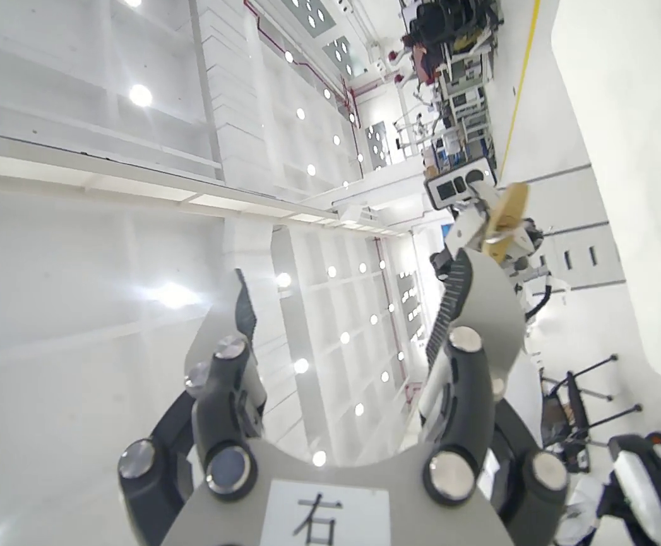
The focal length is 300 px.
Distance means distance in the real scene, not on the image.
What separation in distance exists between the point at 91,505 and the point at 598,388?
459.6cm

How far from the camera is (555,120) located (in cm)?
244.7

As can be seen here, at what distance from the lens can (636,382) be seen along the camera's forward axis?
197.3 cm

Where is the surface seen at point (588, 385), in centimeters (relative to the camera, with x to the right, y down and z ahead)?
(243.9, 104.9, 275.3)

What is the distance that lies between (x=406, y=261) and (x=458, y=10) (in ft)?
13.464

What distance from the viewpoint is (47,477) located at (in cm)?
229.1

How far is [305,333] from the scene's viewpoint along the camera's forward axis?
4536 mm

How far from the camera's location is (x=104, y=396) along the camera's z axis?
107.96 inches

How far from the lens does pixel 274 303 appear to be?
423.8 cm

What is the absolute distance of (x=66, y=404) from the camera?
8.212ft

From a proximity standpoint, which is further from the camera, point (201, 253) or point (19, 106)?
point (201, 253)

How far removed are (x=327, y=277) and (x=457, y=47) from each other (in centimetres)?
366.6

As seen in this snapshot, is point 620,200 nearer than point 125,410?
Yes

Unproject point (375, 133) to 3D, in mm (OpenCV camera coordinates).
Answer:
(953, -2866, 5993)

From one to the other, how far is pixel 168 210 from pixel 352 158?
3.971 metres

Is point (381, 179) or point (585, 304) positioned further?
point (381, 179)

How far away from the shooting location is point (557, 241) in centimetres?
182.0

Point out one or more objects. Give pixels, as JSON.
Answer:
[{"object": "brass lock", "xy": [507, 209]}]
